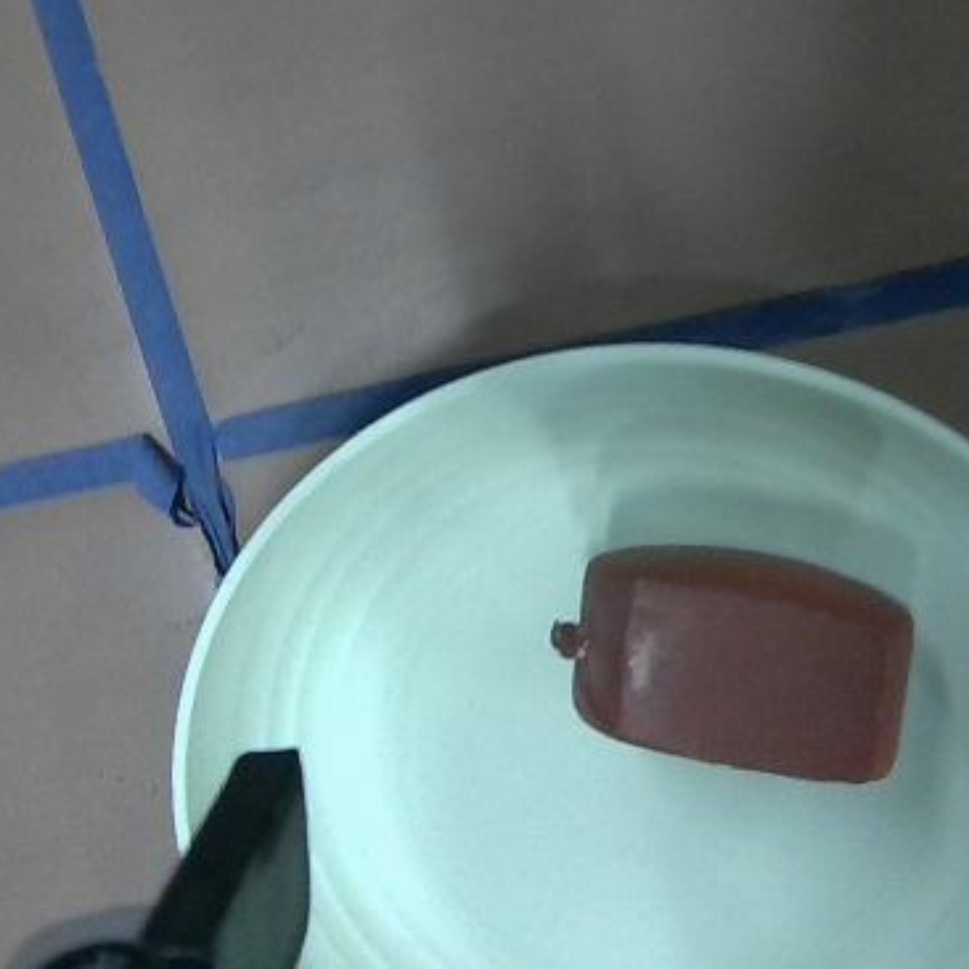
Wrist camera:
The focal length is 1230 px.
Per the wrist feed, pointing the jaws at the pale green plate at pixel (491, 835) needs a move down.
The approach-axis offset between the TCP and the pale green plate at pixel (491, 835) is 4 inches.
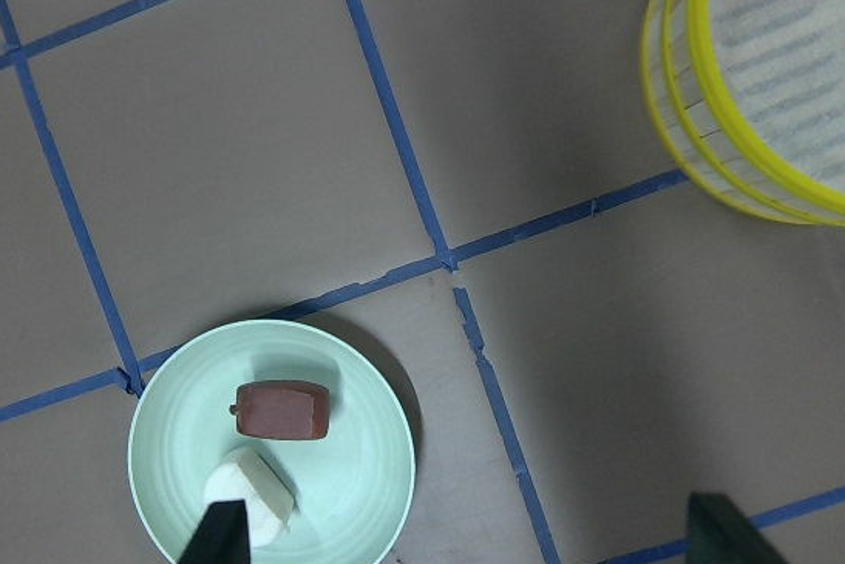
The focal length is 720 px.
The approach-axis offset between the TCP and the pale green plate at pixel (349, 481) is 13 inches.
